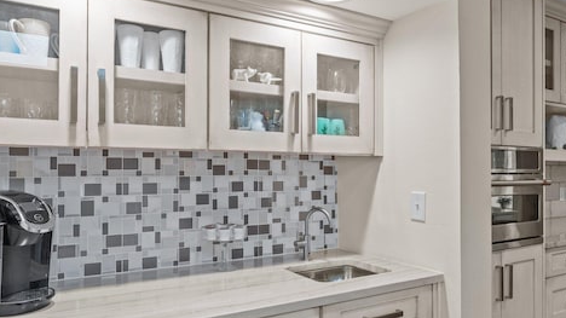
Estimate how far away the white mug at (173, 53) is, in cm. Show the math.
Opposite edges: (171, 29), (171, 72)
Real size ≈ 15.7 cm
Size in pixels = 72 - 29 = 43 px
Focal length ≈ 450 px
Distance = focal length * real size / size in pixels = 450 * 15.7 / 43 = 164.3 cm
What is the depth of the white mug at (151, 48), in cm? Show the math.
Opposite edges: (151, 31), (151, 70)
Real size ≈ 14.0 cm
Size in pixels = 70 - 31 = 39 px
Distance = focal length * real size / size in pixels = 450 * 14.0 / 39 = 161.5 cm
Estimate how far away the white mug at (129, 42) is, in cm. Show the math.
Opposite edges: (129, 23), (129, 67)
Real size ≈ 15.4 cm
Size in pixels = 67 - 23 = 44 px
Distance = focal length * real size / size in pixels = 450 * 15.4 / 44 = 157.5 cm
